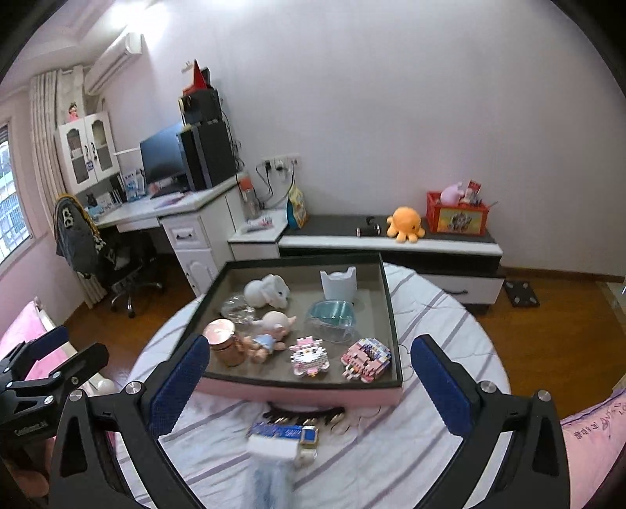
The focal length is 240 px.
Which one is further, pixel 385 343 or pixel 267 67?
pixel 267 67

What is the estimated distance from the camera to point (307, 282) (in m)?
0.432

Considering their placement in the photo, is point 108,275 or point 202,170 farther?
point 108,275

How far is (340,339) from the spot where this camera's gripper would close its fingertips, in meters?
0.201

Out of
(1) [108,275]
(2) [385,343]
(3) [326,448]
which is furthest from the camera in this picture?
(1) [108,275]

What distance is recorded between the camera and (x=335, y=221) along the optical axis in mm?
1365

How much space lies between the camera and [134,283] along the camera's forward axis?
5.409 feet

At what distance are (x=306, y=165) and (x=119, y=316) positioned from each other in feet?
6.146

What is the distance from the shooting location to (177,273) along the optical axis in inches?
75.99

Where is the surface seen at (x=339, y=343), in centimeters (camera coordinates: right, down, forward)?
(4.3, 10.3, 31.9)

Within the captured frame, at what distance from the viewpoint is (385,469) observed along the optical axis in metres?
0.170

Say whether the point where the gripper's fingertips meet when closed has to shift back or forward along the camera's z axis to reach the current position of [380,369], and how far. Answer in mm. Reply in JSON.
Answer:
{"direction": "forward", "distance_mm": 125}

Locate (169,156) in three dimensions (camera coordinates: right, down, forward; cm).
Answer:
(-95.2, -76.1, 132.1)

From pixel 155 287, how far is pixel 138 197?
839 mm

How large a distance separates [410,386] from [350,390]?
89 mm

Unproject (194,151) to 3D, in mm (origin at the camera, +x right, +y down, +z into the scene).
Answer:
(-613, -626, 1080)

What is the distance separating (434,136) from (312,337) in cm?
126.8

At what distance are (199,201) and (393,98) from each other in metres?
1.136

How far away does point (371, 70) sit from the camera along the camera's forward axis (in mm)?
918

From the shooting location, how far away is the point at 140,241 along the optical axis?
156.7 centimetres

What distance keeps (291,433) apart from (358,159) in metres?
1.327

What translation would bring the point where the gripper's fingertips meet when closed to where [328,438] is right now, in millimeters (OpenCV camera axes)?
(21, 147, 83)

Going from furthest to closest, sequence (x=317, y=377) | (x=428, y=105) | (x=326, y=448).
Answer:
1. (x=428, y=105)
2. (x=317, y=377)
3. (x=326, y=448)

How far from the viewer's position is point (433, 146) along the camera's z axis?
42.15 inches

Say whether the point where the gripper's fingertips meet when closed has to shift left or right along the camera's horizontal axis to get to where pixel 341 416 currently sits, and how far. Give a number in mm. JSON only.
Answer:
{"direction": "right", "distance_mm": 36}

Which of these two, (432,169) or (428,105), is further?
(432,169)

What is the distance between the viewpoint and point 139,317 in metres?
1.494
